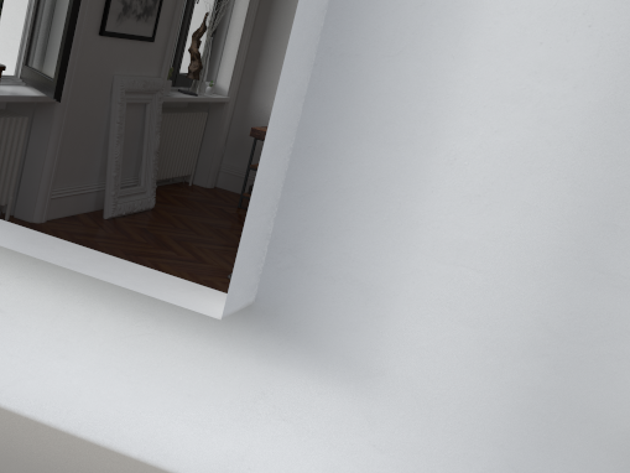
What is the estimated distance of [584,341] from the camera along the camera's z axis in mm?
3227

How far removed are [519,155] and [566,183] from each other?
0.51ft

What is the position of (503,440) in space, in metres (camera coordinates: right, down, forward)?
(0.56, 0.61, 3.33)

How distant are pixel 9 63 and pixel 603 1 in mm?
5219

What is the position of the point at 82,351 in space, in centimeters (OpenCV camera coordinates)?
(-79, 39, 369)

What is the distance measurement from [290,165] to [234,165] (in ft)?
24.3

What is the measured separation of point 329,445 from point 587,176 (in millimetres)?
1149

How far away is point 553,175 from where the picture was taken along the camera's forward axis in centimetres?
320

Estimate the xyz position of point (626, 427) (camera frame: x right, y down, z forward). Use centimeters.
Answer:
(90, 55, 322)

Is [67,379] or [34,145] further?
[34,145]

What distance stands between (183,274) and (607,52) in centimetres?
445

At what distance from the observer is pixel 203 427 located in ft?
11.8

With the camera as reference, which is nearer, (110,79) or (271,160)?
(271,160)

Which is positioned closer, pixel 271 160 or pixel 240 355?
pixel 271 160

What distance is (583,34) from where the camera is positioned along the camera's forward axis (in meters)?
3.13

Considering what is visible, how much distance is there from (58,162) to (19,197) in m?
0.37

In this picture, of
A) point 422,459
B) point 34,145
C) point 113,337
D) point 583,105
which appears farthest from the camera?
point 34,145

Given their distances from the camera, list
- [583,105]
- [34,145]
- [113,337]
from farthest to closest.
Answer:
1. [34,145]
2. [113,337]
3. [583,105]

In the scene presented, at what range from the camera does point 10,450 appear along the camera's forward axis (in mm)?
3814

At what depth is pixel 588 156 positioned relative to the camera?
10.4 ft

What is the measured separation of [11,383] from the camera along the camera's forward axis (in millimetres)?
3779

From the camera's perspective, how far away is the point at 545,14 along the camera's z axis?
10.3 ft

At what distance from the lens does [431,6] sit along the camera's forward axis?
127 inches
